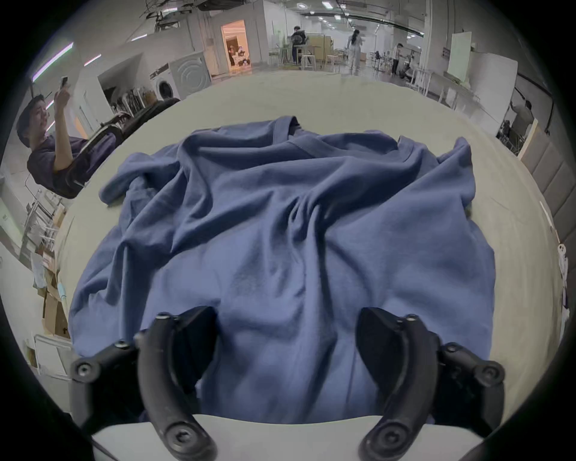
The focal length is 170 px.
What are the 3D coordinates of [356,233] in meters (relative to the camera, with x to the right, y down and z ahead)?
(0.050, 0.001, 0.119)

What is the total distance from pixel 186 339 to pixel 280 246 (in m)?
0.084

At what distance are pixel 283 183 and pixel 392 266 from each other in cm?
11.2

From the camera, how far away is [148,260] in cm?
12.1

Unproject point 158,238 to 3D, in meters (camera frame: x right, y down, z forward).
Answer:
(-0.117, 0.007, 0.126)

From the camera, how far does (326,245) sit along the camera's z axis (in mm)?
124

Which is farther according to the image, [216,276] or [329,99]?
[329,99]

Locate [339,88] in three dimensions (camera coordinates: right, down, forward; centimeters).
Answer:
(13.7, -37.8, 33.7)

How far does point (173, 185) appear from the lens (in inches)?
5.66

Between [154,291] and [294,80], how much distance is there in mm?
638

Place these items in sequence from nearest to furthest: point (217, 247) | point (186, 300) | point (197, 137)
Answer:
point (186, 300), point (217, 247), point (197, 137)

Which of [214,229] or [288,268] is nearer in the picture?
[288,268]

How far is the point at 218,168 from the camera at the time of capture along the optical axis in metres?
0.162

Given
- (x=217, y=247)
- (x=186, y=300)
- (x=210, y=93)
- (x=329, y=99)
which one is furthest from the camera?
(x=210, y=93)

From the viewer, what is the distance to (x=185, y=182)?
0.499 ft

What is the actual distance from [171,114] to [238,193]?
0.536 m

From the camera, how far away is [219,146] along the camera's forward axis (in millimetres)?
166

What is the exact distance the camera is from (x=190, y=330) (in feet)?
0.224

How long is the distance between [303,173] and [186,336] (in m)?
0.144

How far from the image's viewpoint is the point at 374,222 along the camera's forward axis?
0.389 ft

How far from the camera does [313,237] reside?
118 millimetres

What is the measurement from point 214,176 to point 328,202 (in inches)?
4.57
